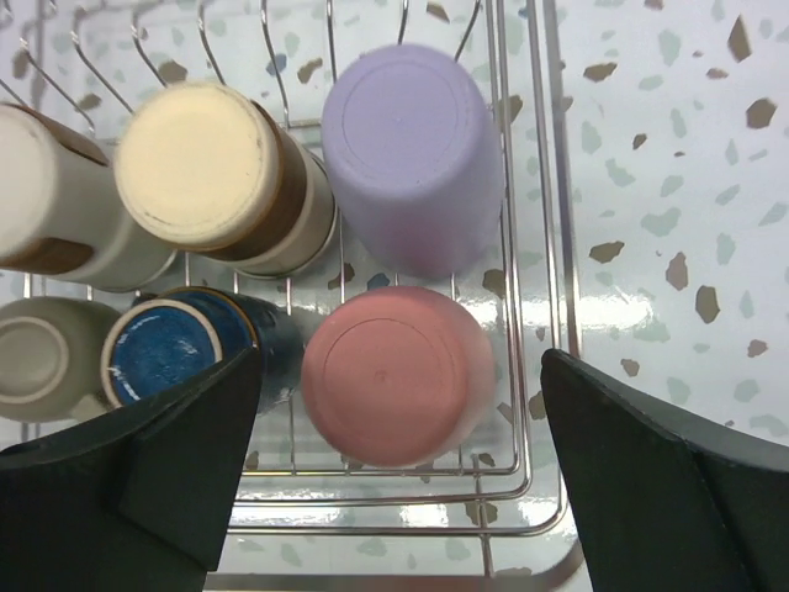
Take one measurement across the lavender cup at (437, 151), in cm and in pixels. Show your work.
Actual size ≈ 5.8 cm
Endpoints: (335, 193), (495, 129)
Size in the image = √((495 − 335)² + (193 − 129)²) = 172 px
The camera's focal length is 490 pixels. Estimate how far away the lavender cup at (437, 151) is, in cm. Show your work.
Distance = focal length × actual size / size in the image = 490 × 5.8 / 172 = 16.5 cm
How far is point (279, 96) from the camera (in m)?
0.30
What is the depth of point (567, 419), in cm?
12.4
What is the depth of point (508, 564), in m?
0.26
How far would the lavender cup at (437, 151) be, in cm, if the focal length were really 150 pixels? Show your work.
Distance = focal length × actual size / size in the image = 150 × 5.8 / 172 = 5.1 cm
